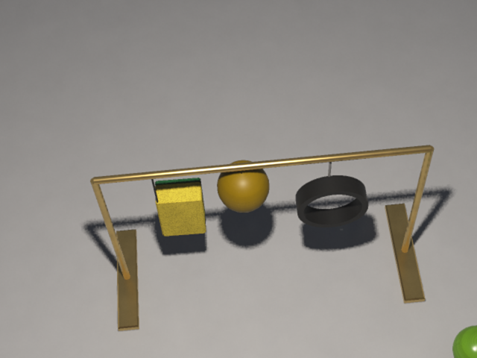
<question>the depth at point (209, 190) in m?</question>
<answer>1.4 m</answer>
<question>In this image, is the ball at (243, 189) over 2 m away from the camera?</question>
<answer>nope</answer>
<question>The sponge at (180, 206) to point (135, 230), how far in m?</question>
<answer>0.2 m</answer>
<question>Compare point (139, 62) with the sponge at (180, 206): which one is closer to the camera?</question>
<answer>the sponge at (180, 206)</answer>
<question>depth from camera for point (243, 112)
[m]</question>
<answer>1.5 m</answer>
<question>Estimate the camera's range to point (403, 278). [m]</question>
<answer>1.3 m</answer>
